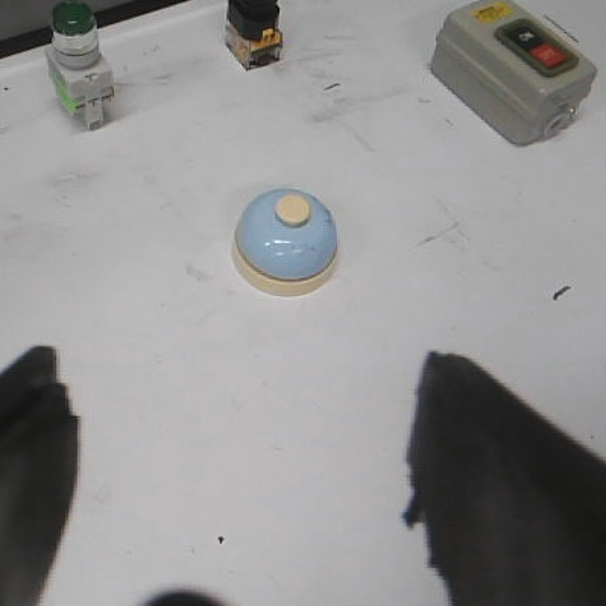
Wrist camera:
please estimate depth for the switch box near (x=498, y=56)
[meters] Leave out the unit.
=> 0.494
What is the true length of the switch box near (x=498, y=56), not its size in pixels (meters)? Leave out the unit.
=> 0.110
